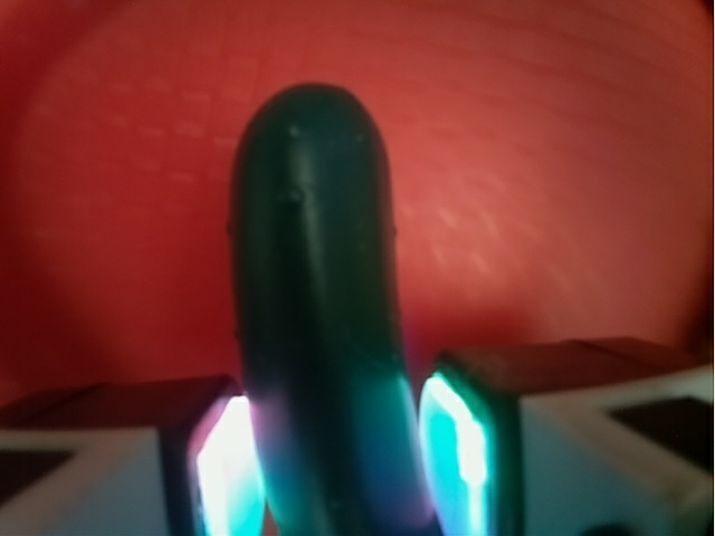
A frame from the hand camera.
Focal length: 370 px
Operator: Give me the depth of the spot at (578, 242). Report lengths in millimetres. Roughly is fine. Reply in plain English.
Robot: Along the camera's viewing axis, the spot at (578, 242) is 86 millimeters out.
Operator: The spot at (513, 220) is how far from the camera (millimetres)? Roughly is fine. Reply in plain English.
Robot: The estimated depth of the spot at (513, 220) from the camera is 85 millimeters.
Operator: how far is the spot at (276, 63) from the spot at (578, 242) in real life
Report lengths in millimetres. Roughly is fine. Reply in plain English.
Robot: The estimated distance from the spot at (276, 63) to the spot at (578, 242) is 82 millimeters.
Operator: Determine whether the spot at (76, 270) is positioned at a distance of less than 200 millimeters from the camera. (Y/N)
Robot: Y.
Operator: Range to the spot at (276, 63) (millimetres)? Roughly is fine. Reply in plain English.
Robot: Relative to the camera, the spot at (276, 63) sits at a depth of 80 millimeters.
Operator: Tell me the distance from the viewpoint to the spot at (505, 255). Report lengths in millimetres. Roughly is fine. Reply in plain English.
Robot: From the lens, the spot at (505, 255) is about 86 millimeters away.
